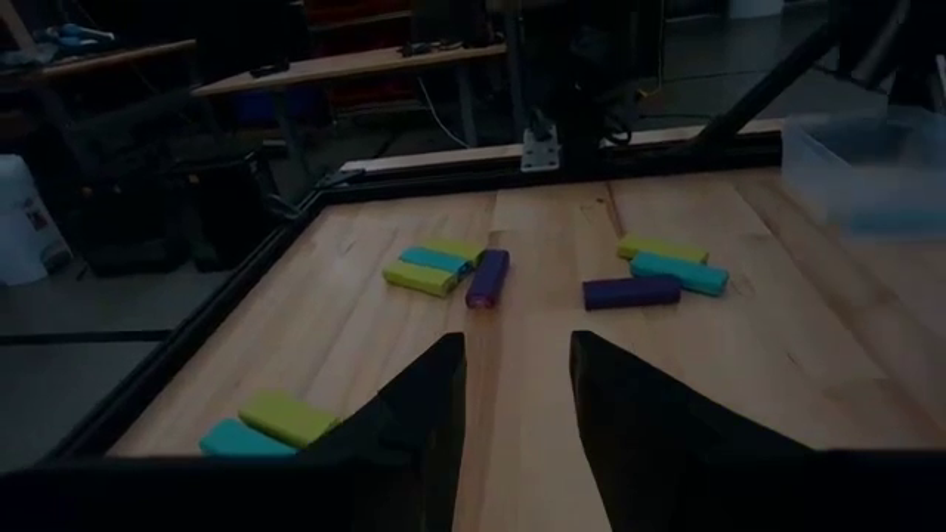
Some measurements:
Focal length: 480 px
> So that the arms' paths don't cross, which object should the right-hand arm in the image handle, the purple block at (484,290) or the green block at (281,415)?
The purple block
> Which direction, right or left, would the green block at (281,415) need to go to end up on the other side of the purple block at (484,290) as seen by the camera?
Right
